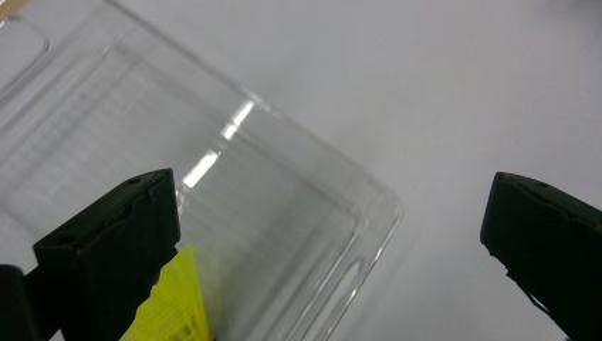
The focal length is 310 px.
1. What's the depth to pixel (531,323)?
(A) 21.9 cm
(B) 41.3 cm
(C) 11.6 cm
(A) 21.9 cm
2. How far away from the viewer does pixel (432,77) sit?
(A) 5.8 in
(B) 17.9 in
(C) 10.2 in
(C) 10.2 in
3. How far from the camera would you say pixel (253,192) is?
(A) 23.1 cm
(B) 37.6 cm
(A) 23.1 cm
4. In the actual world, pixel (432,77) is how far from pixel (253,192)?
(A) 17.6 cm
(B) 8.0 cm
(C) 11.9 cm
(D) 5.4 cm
(A) 17.6 cm
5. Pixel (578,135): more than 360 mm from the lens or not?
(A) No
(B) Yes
(A) No
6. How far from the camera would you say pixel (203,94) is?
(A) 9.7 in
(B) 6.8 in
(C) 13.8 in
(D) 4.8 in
(A) 9.7 in
